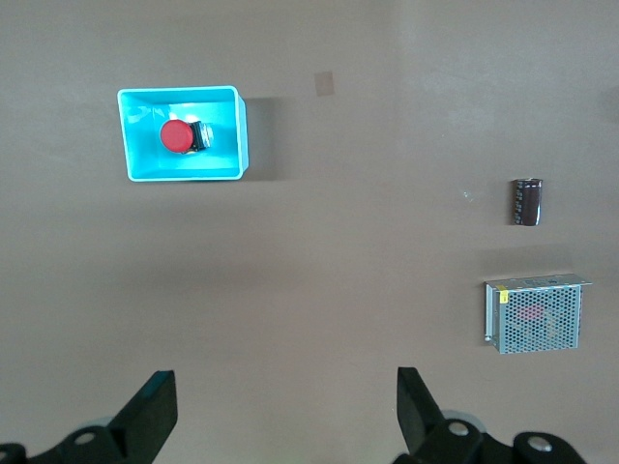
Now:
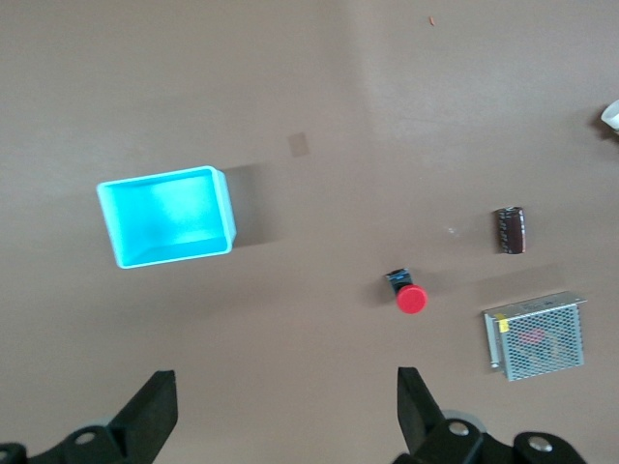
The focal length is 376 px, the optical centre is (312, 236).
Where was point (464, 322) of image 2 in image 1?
[464, 290]
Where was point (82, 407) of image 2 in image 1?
[75, 320]
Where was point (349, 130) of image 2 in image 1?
[378, 75]
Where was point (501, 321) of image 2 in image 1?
[502, 292]
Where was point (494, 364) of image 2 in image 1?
[488, 338]
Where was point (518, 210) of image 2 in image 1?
[538, 181]
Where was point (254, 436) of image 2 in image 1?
[239, 374]
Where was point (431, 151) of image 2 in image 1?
[458, 108]
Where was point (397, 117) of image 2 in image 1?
[429, 68]
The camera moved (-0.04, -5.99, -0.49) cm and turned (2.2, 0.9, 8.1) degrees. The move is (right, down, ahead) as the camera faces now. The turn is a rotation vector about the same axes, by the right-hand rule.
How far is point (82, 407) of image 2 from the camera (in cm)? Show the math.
Match in image 1: (75, 320)
Lens distortion: small
Corrected for the turn = (75, 320) rotated by (-2.2, -0.9, -8.1) degrees = (80, 370)
Parallax in y = 370 − 407 = -37 px
Pixels from centre = 370 − 236 = 134 px
Depth = (focal length × move down − pixels from centre × move ahead) / parallax = (376 × (-5.99) − 134 × (-0.49)) / (-37) = (-2252.24 − (-65.66)) / (-37) = -2186.58 / (-37) = 59.1 cm
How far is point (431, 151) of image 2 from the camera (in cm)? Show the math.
Match in image 1: (458, 108)
Lens distortion: small
Corrected for the turn = (458, 108) rotated by (-2.2, -0.9, -8.1) degrees = (431, 106)
Parallax in y = 106 − 151 = -45 px
Pixels from centre = 106 − 236 = -130 px
Depth = (focal length × move down − pixels from centre × move ahead) / parallax = (376 × (-5.99) − (-130) × (-0.49)) / (-45) = (-2252.24 − 63.7) / (-45) = -2315.94 / (-45) = 51.5 cm
